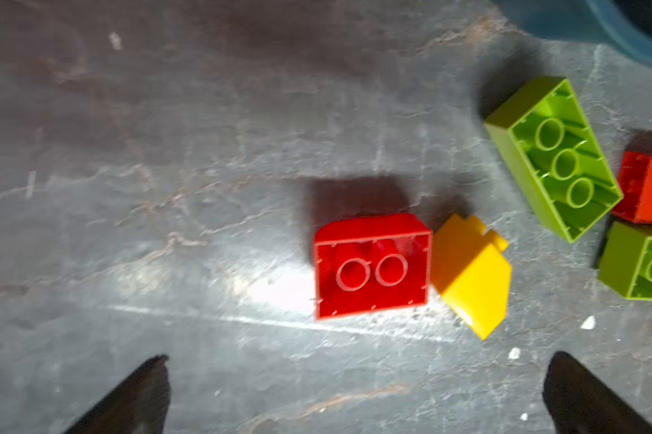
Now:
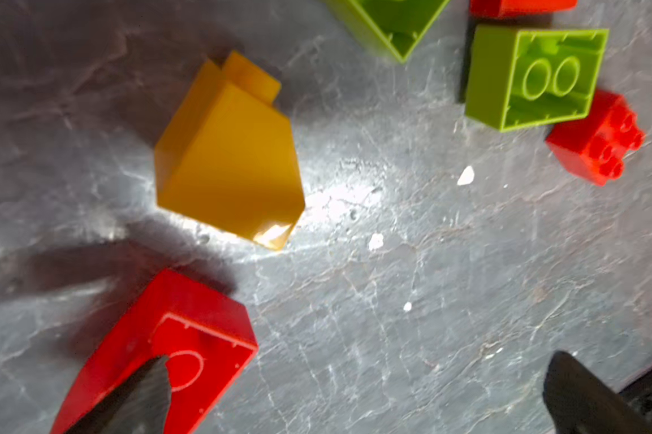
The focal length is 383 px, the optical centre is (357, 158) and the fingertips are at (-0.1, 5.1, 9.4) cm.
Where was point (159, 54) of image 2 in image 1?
[432, 207]
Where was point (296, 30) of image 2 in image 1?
[502, 205]
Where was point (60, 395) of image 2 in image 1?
[312, 394]
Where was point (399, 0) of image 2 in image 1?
[575, 208]
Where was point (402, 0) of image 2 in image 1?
[577, 208]
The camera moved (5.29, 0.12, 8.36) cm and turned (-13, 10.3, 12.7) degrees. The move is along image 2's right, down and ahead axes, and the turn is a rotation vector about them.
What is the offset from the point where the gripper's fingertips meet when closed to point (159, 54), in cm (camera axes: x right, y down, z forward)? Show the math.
In image 1: (432, 207)
Lens distortion: small
Corrected for the turn = (432, 207) rotated by (13, -10.3, -12.7) degrees = (362, 110)
Shift in x = 362 − 159 = 203 px
Pixels from centre = 362 − 357 = 5 px
Depth = (focal length × move right − pixels from centre × move ahead) ÷ shift = (383 × 5.29 − 5 × 8.36) ÷ 203 = (2026.07 − 41.8) ÷ 203 = 1984.27 ÷ 203 = 9.8 cm
Right of the camera ≈ -5.1 cm
Down from the camera ≈ -2.5 cm
Offset = (right, down, depth) − fingertips = (-5.1, -2.5, 9.8) − (-0.1, 5.1, 9.4) = (-5.0, -7.6, 0.4) cm
Between the fingers? no
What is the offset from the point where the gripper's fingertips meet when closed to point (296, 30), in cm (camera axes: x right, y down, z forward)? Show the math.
In image 1: (502, 205)
Lens distortion: small
Corrected for the turn = (502, 205) rotated by (13, -10.3, -12.7) degrees = (425, 94)
Shift in x = 425 − 296 = 129 px
Pixels from centre = 425 − 357 = 68 px
Depth = (focal length × move right − pixels from centre × move ahead) ÷ shift = (383 × 5.29 − 68 × 8.36) ÷ 129 = (2026.07 − 568.48) ÷ 129 = 1457.59 ÷ 129 = 11.3 cm
Right of the camera ≈ -1.8 cm
Down from the camera ≈ -3.5 cm
Offset = (right, down, depth) − fingertips = (-1.8, -3.5, 11.3) − (-0.1, 5.1, 9.4) = (-1.7, -8.6, 1.9) cm
Between the fingers? no
